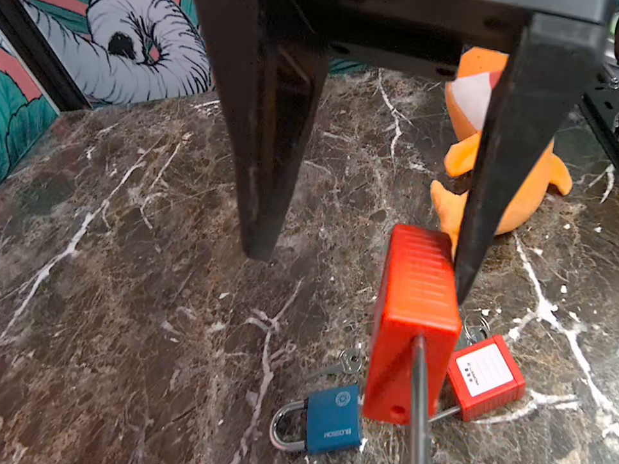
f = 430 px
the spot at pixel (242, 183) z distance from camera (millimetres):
130
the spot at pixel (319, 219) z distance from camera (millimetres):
443
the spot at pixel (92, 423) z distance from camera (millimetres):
362
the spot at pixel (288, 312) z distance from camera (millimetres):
377
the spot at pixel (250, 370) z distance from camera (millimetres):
350
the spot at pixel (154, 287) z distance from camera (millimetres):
441
